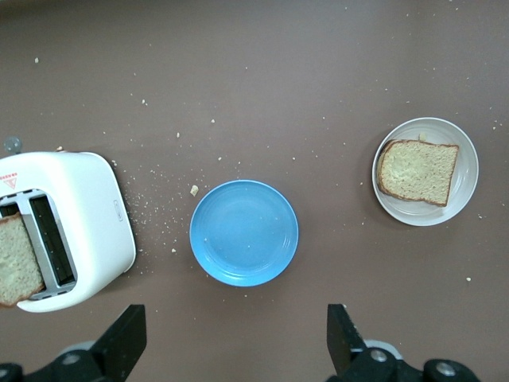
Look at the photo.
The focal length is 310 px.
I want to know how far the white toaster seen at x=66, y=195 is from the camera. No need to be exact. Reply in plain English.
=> 414 millimeters.
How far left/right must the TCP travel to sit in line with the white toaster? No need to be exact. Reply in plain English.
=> 248 millimeters left, approximately.
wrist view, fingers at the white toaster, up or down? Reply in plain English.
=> Up.
